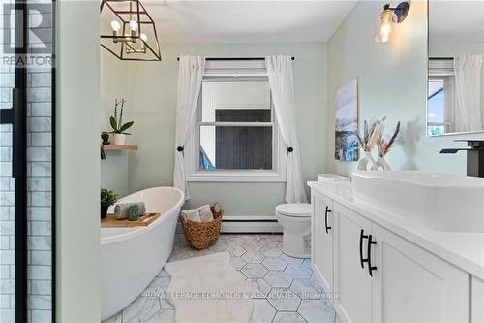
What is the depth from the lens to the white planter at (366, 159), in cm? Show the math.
Opposite edges: (356, 167), (377, 167)
Actual span across the line of sight ≈ 14.9 cm
Apparent span = 377 - 356 = 21 px
Focal length ≈ 240 px
Distance from the camera = focal length · actual span / apparent span = 240 · 14.9 / 21 = 170.3 cm
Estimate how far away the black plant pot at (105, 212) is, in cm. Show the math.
Opposite edges: (104, 205), (104, 218)
Actual span across the line of sight ≈ 11.7 cm
Apparent span = 218 - 205 = 13 px
Distance from the camera = focal length · actual span / apparent span = 240 · 11.7 / 13 = 216.0 cm
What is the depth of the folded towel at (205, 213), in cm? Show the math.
Opposite edges: (203, 205), (207, 221)
Actual span across the line of sight ≈ 20.3 cm
Apparent span = √((207 - 203)² + (221 - 205)²) = 16 px
Distance from the camera = focal length · actual span / apparent span = 240 · 20.3 / 16 = 304.5 cm
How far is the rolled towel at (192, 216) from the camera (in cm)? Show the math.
Opposite edges: (181, 214), (199, 214)
Actual span across the line of sight ≈ 20.5 cm
Apparent span = 199 - 181 = 18 px
Distance from the camera = focal length · actual span / apparent span = 240 · 20.5 / 18 = 273.3 cm
